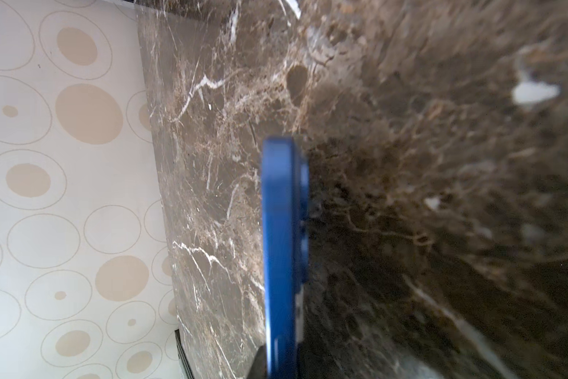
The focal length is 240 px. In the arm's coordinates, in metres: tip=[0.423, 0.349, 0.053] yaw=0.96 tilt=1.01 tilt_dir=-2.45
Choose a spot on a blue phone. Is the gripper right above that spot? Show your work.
Blue phone: at (282, 246)
Going straight down, the gripper lands at: (344, 323)
Offset right in the picture ~ 0.016 m (measured in the arm's xy plane; from this camera angle, the point appears left of the landing spot)
Offset up in the picture ~ 0.048 m
Picture right, in the arm's axes = (cos(yaw), sin(yaw)) = (cos(0.96), sin(0.96)) = (0.574, 0.819)
Picture up, in the arm's axes = (-sin(yaw), cos(yaw)) = (-0.819, 0.574)
Move = offset right * picture right + offset up * picture up = 0.016 * (0.574, 0.819) + 0.048 * (-0.819, 0.574) = (-0.030, 0.041) m
New position = tip + move = (0.423, 0.349) + (-0.030, 0.041) = (0.393, 0.390) m
Distance to move = sqrt((-0.030)**2 + 0.041**2) = 0.051 m
Lined up (within 0.02 m)? 0.051 >= 0.02, so no
